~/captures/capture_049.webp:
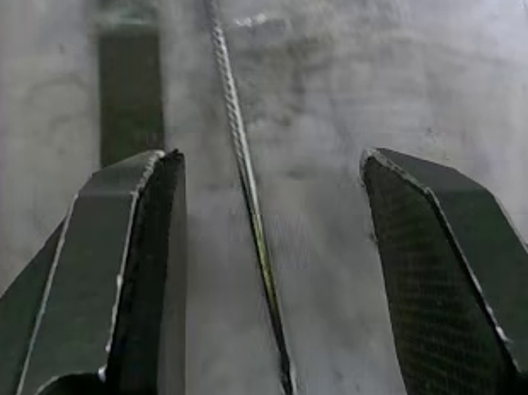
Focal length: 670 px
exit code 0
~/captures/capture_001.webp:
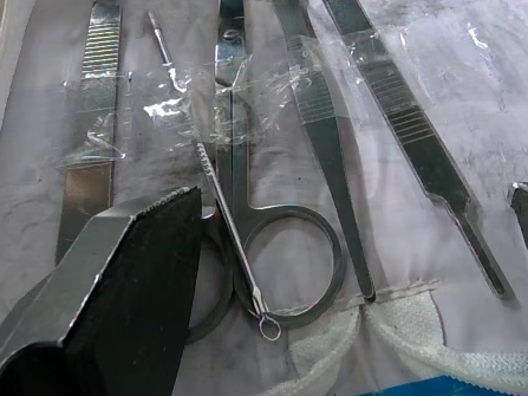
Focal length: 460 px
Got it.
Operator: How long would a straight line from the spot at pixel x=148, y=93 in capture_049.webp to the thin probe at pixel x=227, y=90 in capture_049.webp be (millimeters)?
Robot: Straight line: 13 mm.
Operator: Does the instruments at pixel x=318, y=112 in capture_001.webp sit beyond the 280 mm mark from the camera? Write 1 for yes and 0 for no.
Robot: 0
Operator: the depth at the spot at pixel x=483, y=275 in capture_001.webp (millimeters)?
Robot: Around 93 mm.
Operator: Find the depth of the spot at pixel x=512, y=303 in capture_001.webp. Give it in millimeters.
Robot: It's about 89 mm away.
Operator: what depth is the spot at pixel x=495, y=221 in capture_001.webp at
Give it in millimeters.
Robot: Close to 99 mm.
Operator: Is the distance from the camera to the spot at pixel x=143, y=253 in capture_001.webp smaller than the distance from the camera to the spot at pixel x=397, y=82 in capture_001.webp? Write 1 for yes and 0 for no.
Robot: 1
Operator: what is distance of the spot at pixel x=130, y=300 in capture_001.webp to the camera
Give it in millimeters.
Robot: Close to 69 mm.
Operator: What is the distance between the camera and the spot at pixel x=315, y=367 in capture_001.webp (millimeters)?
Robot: It's about 89 mm away.
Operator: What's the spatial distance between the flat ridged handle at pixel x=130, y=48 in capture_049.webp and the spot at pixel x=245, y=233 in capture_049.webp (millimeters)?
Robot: About 37 mm.
